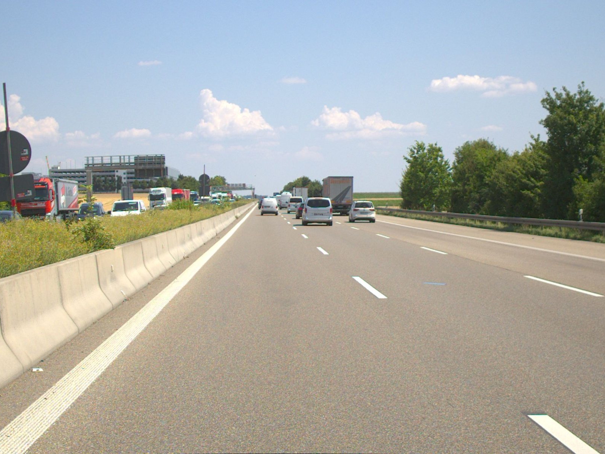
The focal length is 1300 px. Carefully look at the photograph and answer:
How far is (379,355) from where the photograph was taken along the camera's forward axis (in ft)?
43.2

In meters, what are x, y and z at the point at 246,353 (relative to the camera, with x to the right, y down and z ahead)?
(-0.58, 1.29, 13.35)

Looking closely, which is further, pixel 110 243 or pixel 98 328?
pixel 110 243

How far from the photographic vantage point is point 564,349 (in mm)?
13888

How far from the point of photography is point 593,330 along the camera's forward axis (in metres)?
15.9

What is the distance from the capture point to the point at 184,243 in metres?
34.1

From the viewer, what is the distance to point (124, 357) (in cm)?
1286

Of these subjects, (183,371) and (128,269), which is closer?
(183,371)

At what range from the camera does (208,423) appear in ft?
29.6

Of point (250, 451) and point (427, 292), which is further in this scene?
point (427, 292)

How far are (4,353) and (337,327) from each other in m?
6.02

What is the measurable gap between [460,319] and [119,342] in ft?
17.1

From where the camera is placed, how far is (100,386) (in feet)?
35.7

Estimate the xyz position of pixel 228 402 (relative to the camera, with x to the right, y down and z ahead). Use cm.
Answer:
(-57, 136, 1010)

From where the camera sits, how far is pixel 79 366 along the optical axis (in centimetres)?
1205

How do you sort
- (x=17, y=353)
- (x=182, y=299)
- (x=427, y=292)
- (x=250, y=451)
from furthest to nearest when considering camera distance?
1. (x=427, y=292)
2. (x=182, y=299)
3. (x=17, y=353)
4. (x=250, y=451)

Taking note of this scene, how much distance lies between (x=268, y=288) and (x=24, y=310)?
1132cm

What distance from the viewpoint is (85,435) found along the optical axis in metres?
8.36

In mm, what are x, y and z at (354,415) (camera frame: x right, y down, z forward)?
(376, 1366, 9439)

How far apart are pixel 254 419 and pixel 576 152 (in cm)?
6340

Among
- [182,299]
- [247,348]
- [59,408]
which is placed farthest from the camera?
[182,299]

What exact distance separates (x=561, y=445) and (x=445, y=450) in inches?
31.4

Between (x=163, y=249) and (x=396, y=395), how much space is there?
57.4 ft
